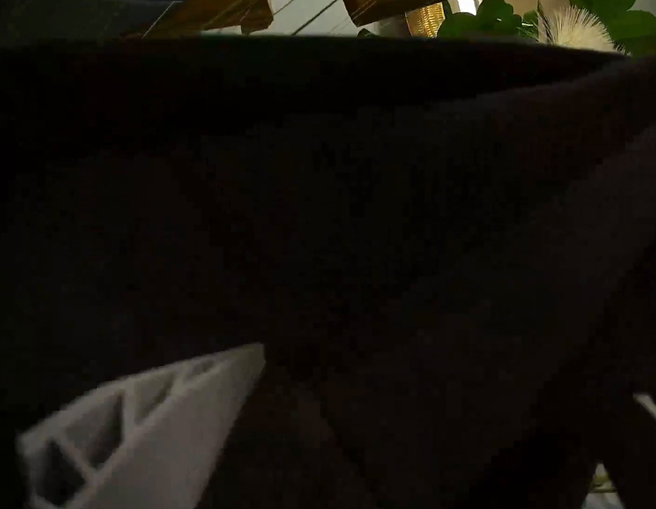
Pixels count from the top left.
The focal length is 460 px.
> Estimate the camera's range to point (263, 11). (Unit: cm) Digits only.
92.9
> Taking depth into account, what's the distance between point (387, 8) and point (629, 43)? (Unit: cm) Digits only.
63.1
> What's the depth to point (162, 23)? (Unit: cm) Digits only.
98.4
> How far away from the viewer does point (179, 6) sit? (Unit: cm) Digits only.
96.6
> Can you tell how far point (387, 8) is from the camera? (Unit: cm) Digits only.
90.0
> Depth estimate for point (486, 12), please. (Unit: cm) Digits only.
100.5
> Guess how far point (264, 7) is from the lens. (Unit: cm) Digits only.
92.2
